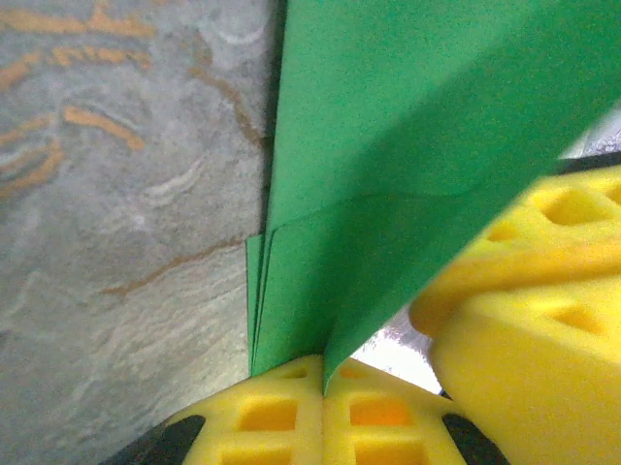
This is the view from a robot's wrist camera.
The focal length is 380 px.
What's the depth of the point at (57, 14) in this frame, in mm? I'd estimate 34 millimetres.
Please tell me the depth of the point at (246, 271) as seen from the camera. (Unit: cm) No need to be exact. 7 centimetres, roughly.
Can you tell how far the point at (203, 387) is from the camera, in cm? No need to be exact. 7 centimetres.
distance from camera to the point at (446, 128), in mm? Roughly 72 millimetres from the viewpoint.
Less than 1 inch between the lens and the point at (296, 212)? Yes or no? no
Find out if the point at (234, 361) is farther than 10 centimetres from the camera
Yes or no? no
